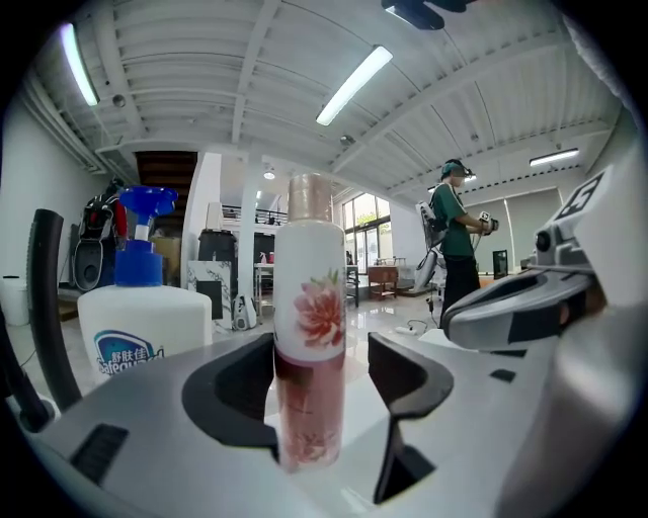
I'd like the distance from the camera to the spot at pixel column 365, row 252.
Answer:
516.9 centimetres
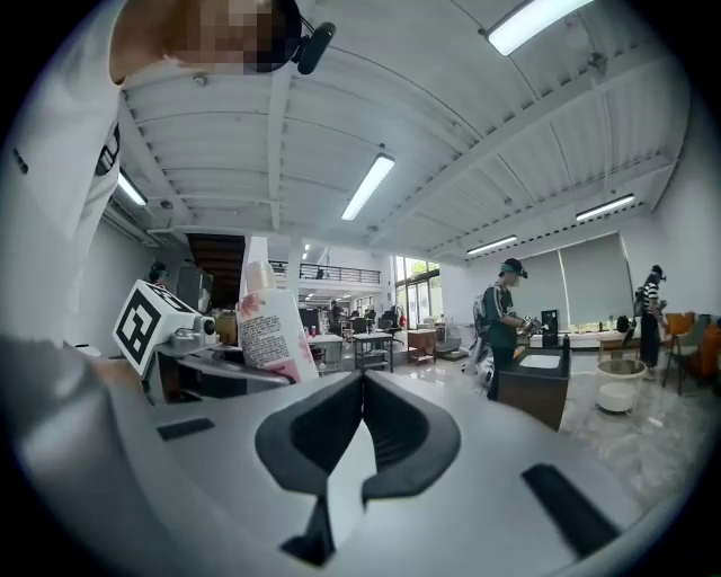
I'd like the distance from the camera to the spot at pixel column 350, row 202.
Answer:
203.3 centimetres
